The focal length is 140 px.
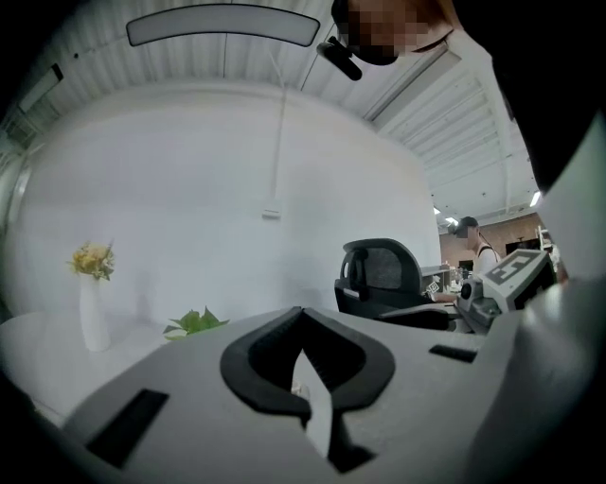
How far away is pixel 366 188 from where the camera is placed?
1.041m

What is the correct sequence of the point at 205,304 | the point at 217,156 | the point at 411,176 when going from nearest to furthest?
the point at 205,304 → the point at 217,156 → the point at 411,176

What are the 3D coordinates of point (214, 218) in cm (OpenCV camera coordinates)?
(-44.2, -10.6, 64.3)

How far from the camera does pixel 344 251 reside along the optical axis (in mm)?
867

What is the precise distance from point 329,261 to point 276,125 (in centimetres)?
101.4

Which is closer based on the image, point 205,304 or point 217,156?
point 205,304

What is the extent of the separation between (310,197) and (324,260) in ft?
1.277

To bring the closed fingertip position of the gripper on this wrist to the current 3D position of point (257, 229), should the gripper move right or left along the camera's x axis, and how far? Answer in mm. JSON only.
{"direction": "left", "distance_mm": 243}

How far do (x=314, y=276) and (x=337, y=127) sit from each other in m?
1.281

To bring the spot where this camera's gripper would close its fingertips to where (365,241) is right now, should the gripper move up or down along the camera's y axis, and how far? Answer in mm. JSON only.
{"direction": "up", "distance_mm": 48}

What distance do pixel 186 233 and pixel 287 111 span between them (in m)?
1.152

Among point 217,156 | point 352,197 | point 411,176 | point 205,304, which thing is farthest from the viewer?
point 411,176

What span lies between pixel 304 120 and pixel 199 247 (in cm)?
117.3

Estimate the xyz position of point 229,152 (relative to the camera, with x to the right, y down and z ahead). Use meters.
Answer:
(-0.435, -0.519, 0.713)

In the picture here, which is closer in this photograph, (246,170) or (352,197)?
(246,170)

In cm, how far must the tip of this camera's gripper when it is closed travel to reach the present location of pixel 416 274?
34.5

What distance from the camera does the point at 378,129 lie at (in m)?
1.335

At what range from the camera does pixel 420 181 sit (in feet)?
4.927

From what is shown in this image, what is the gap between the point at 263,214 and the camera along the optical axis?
72.9 cm

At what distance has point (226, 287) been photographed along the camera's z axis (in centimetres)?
61.5

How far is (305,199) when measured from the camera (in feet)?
2.720

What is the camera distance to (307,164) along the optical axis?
0.879 metres

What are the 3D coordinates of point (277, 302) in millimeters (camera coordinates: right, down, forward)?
(-128, 317, 684)

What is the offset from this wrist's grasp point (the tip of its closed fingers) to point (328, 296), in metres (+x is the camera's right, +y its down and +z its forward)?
(0.136, 0.272, 0.671)

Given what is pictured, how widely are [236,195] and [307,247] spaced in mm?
476

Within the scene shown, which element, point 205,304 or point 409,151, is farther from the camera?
point 409,151

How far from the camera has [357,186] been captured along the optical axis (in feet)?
3.298
